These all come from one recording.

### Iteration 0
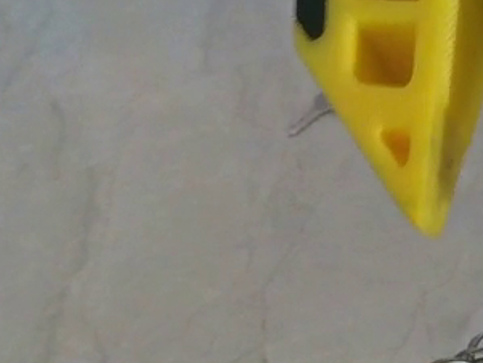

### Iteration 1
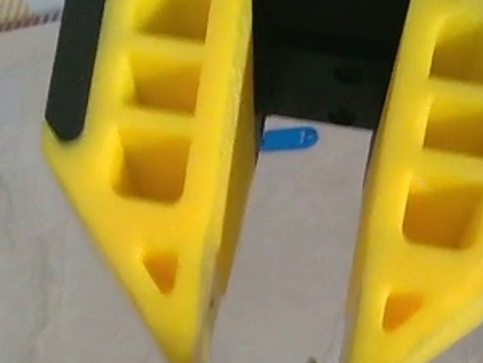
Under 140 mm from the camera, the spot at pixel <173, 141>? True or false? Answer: true
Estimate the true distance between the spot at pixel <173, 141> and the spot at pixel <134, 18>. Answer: around 20 mm
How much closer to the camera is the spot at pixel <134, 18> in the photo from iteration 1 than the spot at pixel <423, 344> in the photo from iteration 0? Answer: 199 mm
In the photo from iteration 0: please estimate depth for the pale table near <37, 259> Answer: around 400 mm
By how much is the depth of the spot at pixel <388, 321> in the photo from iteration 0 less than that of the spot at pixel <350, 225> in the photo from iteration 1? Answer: 100 mm
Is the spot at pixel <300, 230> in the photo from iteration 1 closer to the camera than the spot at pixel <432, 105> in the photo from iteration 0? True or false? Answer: false
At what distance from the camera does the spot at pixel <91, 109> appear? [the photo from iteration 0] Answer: around 498 mm
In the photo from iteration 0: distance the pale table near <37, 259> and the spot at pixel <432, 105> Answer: around 348 mm
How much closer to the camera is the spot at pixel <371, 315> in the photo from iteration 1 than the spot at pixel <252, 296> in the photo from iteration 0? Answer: 258 mm
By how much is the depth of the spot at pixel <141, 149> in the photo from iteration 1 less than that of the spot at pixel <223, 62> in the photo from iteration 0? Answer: 408 mm
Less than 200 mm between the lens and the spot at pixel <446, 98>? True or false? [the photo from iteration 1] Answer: true
